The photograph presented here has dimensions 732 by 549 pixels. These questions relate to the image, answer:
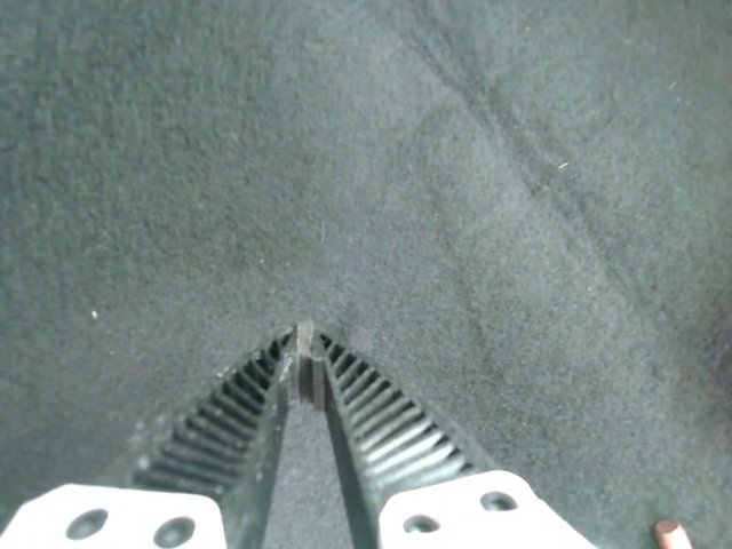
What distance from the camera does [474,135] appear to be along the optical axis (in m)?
0.147

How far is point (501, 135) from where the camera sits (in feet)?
0.491

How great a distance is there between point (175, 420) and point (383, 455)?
3.6 centimetres

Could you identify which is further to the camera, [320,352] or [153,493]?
[320,352]

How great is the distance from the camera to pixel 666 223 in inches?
6.64

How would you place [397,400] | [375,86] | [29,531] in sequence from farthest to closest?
[375,86] > [397,400] > [29,531]

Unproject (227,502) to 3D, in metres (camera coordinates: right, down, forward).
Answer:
(-0.019, 0.035, 0.078)

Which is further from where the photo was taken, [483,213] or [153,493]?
[483,213]

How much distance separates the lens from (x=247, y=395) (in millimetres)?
98

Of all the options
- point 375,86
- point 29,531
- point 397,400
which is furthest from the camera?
point 375,86

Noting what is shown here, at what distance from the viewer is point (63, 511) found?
70 millimetres

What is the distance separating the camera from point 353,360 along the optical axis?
0.365 feet

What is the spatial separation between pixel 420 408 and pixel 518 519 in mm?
26

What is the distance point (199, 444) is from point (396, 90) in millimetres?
102

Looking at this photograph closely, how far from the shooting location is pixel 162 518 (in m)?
0.070

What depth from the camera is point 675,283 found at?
168 mm

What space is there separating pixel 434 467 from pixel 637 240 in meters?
0.119

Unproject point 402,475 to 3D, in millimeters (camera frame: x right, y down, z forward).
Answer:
(8, 34, 85)

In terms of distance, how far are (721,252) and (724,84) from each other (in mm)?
58

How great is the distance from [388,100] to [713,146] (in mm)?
117

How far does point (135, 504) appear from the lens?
72mm

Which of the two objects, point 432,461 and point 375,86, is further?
point 375,86

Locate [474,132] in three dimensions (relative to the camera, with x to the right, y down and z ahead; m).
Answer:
(0.034, -0.038, 0.147)
